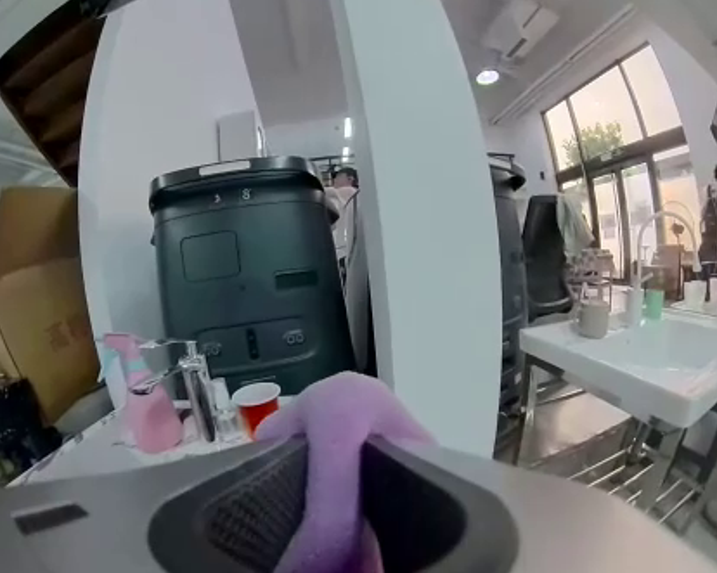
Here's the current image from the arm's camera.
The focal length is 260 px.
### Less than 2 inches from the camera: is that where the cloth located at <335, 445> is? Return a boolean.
false

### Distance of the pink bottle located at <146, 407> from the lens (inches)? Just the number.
11.5

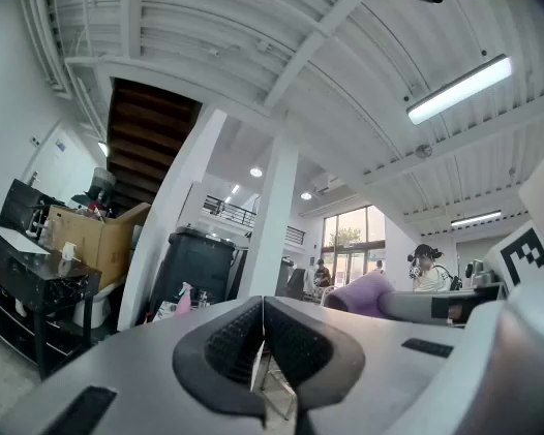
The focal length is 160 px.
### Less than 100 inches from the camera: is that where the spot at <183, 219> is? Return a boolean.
true

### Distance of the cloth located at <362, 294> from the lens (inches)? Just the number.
5.9

